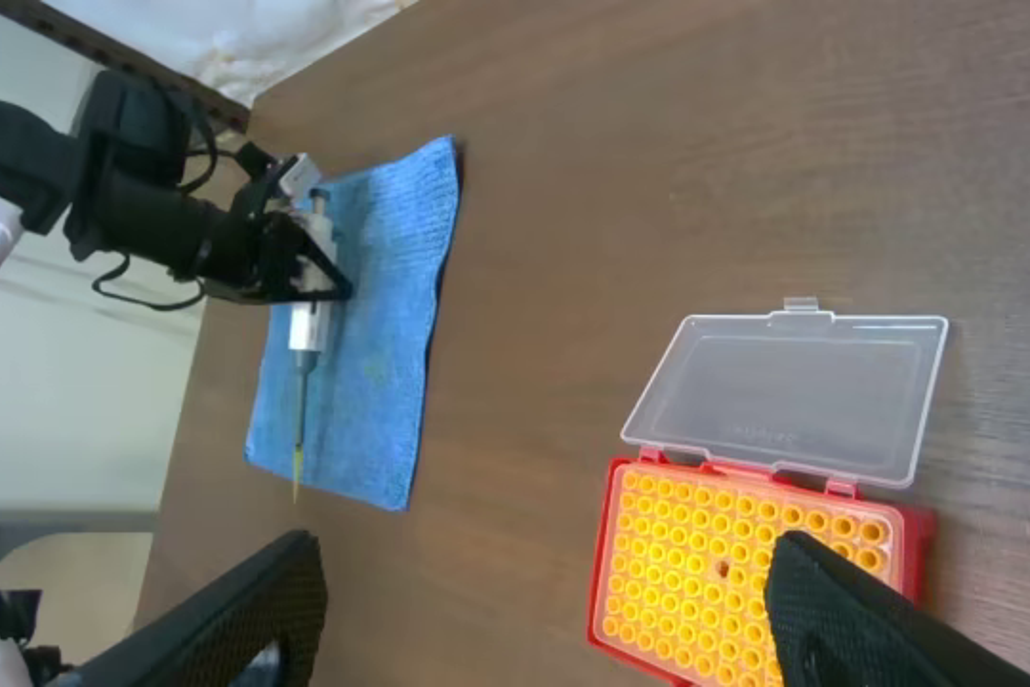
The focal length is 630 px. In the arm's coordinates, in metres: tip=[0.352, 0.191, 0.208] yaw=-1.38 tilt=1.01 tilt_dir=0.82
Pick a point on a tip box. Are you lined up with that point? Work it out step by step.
Tip box: at (739, 573)
Where the gripper would land, going straight down: (870, 548)
Gap right in the image ≈ -0.049 m
Gap up in the image ≈ -0.012 m
Image right, in the arm's axes = (cos(yaw), sin(yaw)) = (cos(-1.38), sin(-1.38)) = (0.190, -0.982)
Image up, in the arm's axes = (-sin(yaw), cos(yaw)) = (0.982, 0.190)
Move = gap right × image right + gap up × image up = -0.049 × (0.190, -0.982) + (-0.012) × (0.982, 0.190) = (-0.021, 0.046) m
Goal = tip + move = (0.352, 0.191) + (-0.021, 0.046) = (0.331, 0.237) m
Length of the move = √((-0.021)² + 0.046²) = 0.051 m
Lined up (within 0.02 m)? 0.051 ≥ 0.02, so no
